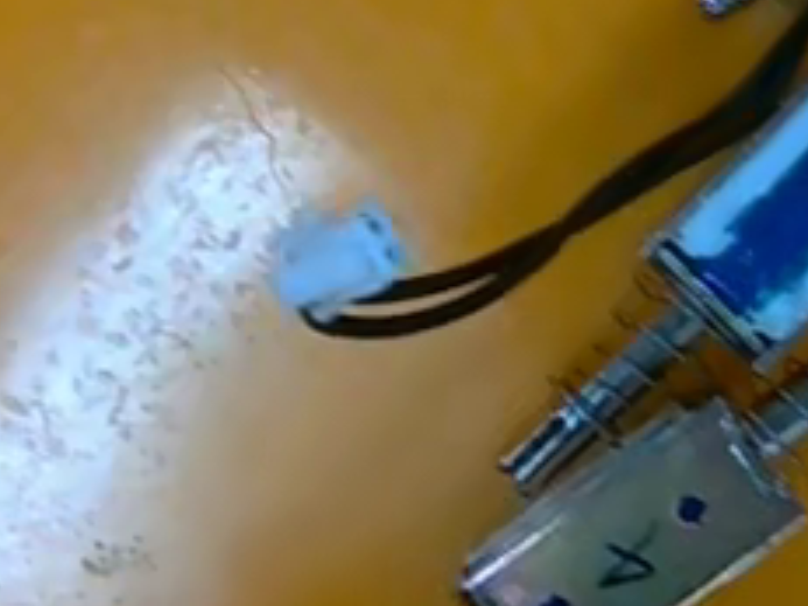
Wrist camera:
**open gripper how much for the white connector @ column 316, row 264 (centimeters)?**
1.3

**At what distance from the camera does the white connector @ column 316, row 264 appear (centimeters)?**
14.0

